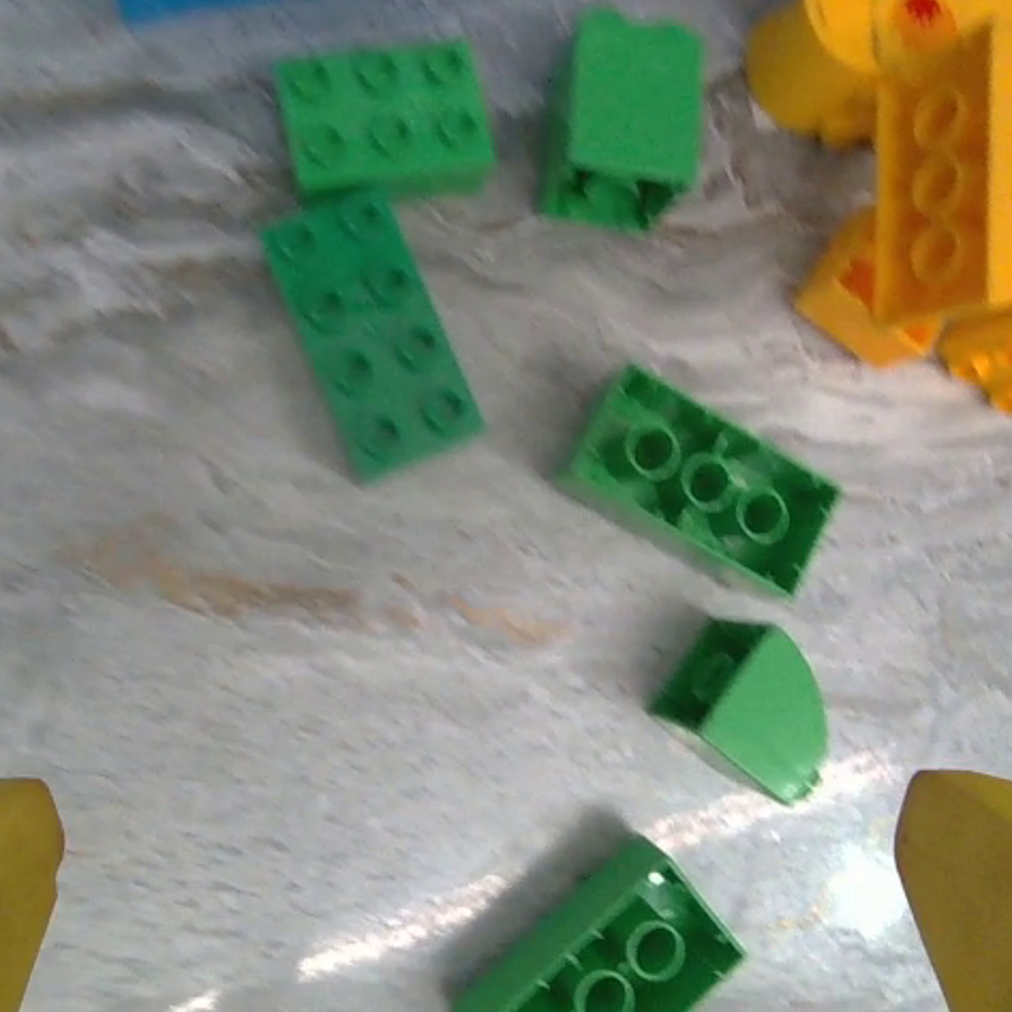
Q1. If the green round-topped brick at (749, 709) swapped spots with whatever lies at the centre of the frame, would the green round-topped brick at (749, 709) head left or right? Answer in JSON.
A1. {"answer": "left"}

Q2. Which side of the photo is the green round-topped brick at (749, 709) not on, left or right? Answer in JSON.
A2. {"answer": "left"}

